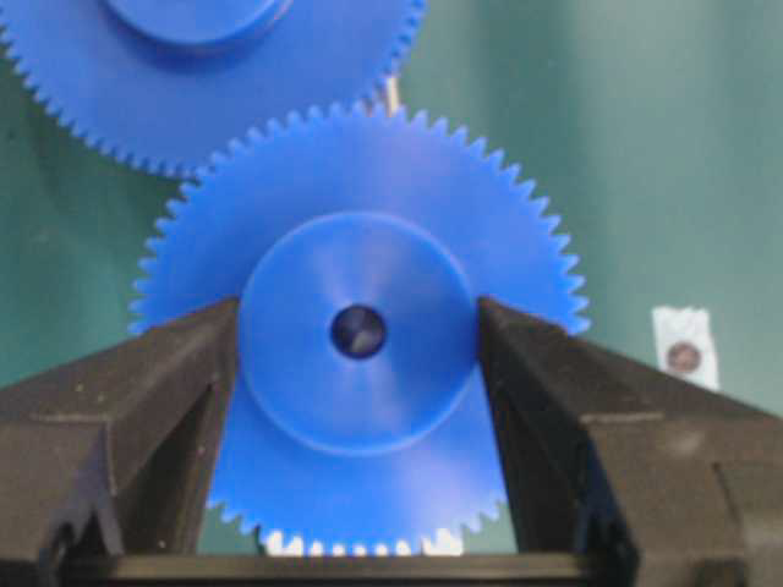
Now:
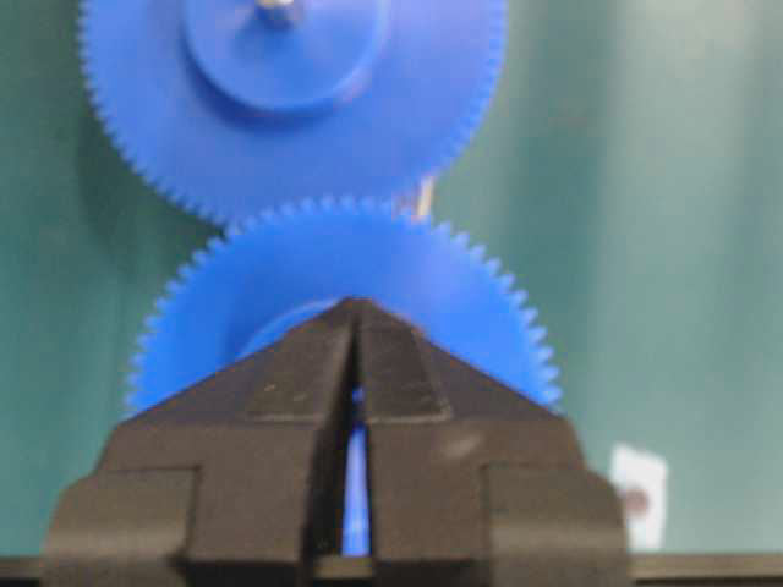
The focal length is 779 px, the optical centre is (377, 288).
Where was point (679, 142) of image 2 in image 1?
out of view
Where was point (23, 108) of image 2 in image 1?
out of view
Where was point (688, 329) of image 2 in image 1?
out of view
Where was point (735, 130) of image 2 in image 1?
out of view
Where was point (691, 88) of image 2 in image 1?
out of view
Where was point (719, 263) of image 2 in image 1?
out of view
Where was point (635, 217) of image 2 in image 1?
out of view
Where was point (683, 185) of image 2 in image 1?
out of view
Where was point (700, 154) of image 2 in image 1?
out of view
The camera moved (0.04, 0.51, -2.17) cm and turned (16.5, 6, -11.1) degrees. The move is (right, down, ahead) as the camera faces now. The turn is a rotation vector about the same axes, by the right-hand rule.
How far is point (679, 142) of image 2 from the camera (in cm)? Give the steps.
In image 1: out of view, so can't triangulate
Depth ≈ 22.6 cm
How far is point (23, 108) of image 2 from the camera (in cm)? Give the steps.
In image 1: out of view, so can't triangulate
Depth ≈ 23.4 cm
